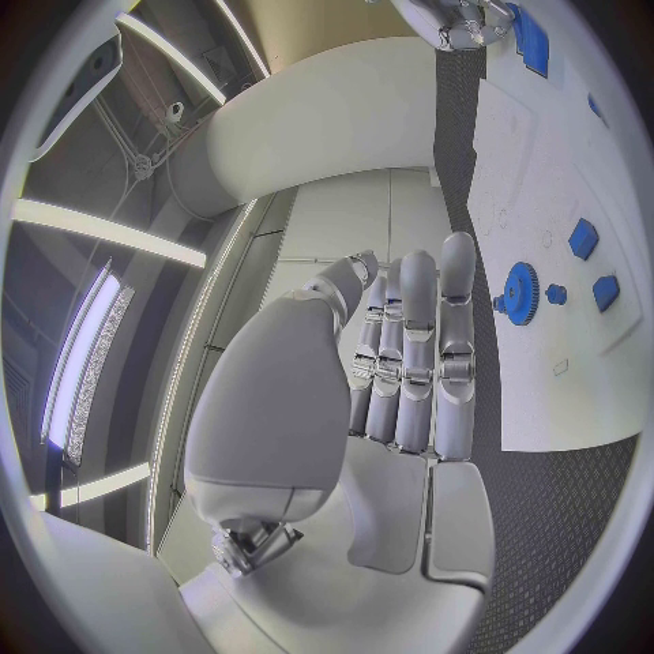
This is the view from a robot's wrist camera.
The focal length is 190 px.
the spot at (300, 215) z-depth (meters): 1.51
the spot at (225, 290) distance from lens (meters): 1.61
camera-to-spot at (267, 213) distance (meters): 1.91
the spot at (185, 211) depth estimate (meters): 1.32
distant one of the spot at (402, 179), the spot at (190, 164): spot at (402, 179)
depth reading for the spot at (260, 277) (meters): 1.59
